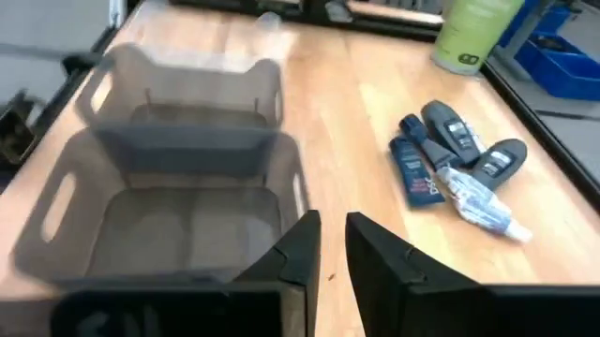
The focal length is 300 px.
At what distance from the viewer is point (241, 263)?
0.294 metres

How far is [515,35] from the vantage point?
251.0 cm

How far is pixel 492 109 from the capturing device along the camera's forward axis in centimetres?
56.4

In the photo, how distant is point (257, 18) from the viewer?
667 millimetres

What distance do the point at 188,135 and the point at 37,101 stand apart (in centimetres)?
22.7

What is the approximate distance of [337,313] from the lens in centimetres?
28.1

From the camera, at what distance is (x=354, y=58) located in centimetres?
61.0

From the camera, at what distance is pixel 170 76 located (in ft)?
1.313

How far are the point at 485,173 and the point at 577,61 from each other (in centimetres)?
293.7

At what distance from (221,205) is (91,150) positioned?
0.437 ft

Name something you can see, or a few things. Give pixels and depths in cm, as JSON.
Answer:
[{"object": "silvery sachet", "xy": [480, 205], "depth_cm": 37.0}, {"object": "dark blue tube", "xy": [412, 168], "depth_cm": 39.4}]

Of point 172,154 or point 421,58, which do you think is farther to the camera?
point 421,58

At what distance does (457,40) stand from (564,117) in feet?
7.390

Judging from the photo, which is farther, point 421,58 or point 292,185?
point 421,58

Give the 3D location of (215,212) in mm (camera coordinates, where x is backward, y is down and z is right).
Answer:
(-327, 44, -93)

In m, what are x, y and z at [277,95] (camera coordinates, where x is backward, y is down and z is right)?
(-0.377, -0.093, -0.030)

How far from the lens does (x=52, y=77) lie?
431mm

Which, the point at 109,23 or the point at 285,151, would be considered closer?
the point at 285,151
